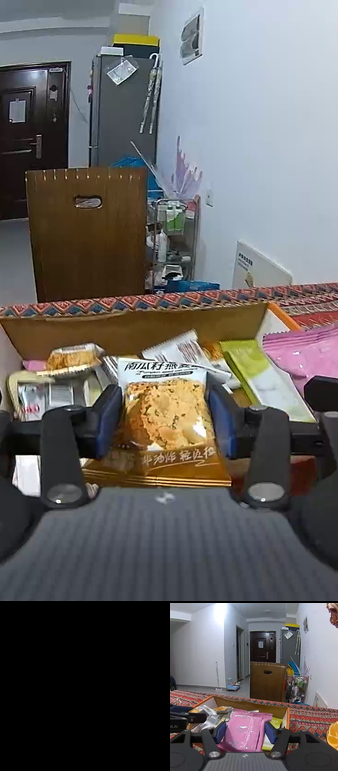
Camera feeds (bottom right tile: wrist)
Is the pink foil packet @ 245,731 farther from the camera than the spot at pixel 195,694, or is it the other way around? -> the spot at pixel 195,694
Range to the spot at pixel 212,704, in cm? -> 41.7 cm
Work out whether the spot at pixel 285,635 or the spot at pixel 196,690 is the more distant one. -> the spot at pixel 196,690
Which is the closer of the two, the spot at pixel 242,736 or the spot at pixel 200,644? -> the spot at pixel 242,736
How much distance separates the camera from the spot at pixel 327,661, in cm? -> 91.8 cm
